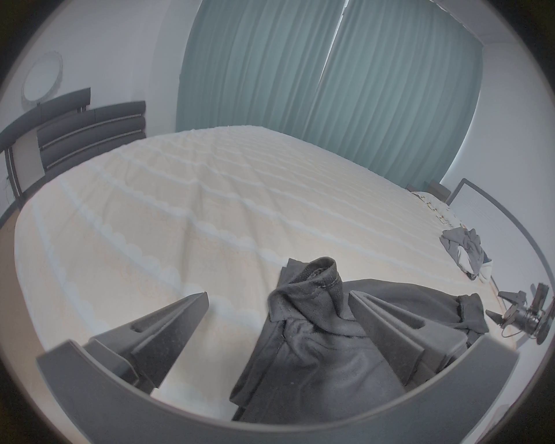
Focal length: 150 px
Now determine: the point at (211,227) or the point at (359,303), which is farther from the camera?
The point at (211,227)
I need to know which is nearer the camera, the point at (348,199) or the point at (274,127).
The point at (348,199)
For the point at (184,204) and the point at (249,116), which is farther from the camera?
The point at (249,116)
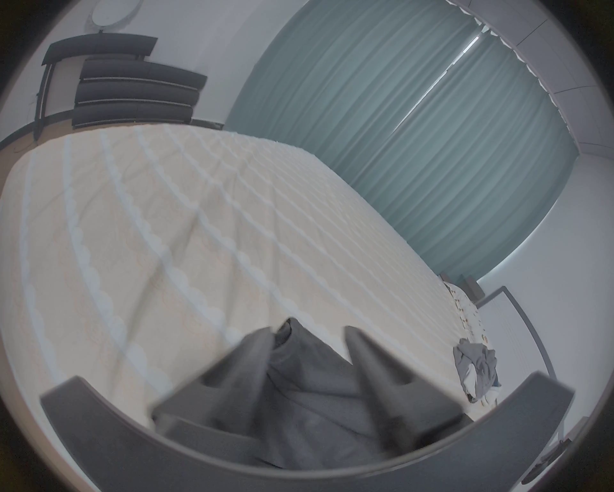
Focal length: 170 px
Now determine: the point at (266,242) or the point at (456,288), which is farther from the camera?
The point at (456,288)
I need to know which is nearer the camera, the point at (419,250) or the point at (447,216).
The point at (447,216)
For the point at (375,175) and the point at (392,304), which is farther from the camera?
The point at (375,175)
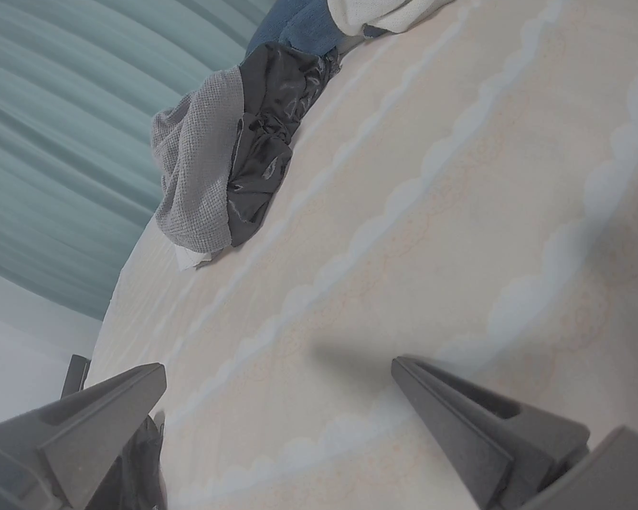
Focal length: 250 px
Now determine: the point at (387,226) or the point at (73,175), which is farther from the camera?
The point at (73,175)
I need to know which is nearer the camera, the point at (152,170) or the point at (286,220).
The point at (286,220)
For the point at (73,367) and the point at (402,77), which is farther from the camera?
The point at (73,367)
